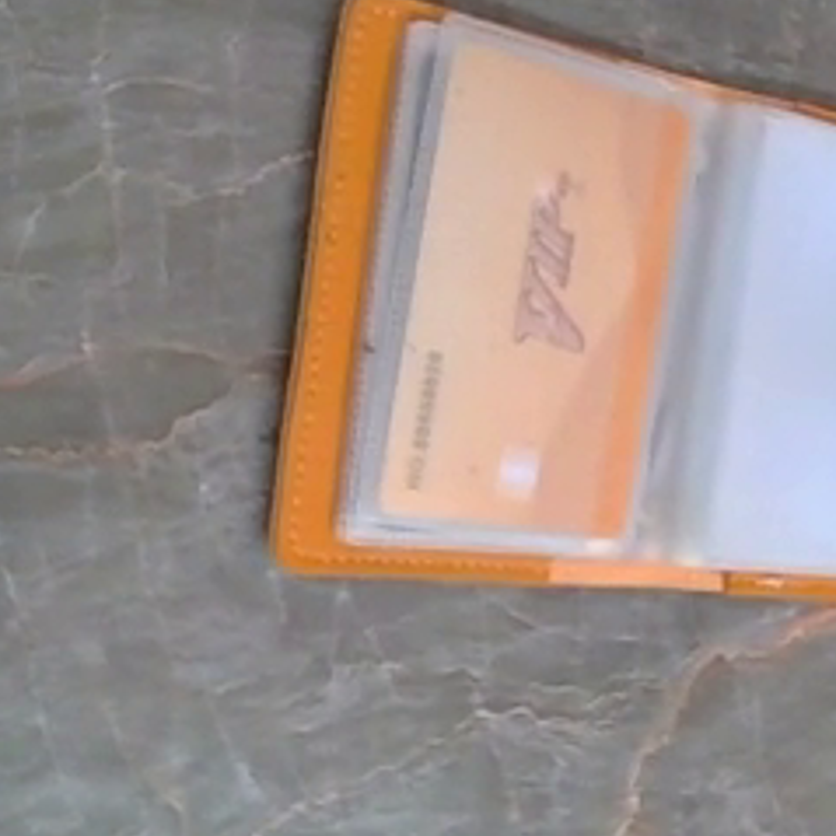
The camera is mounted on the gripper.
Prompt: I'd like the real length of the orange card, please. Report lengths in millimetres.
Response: 89 millimetres.

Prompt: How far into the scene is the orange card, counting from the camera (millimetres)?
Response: 258 millimetres.

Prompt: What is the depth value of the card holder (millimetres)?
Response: 269 millimetres.

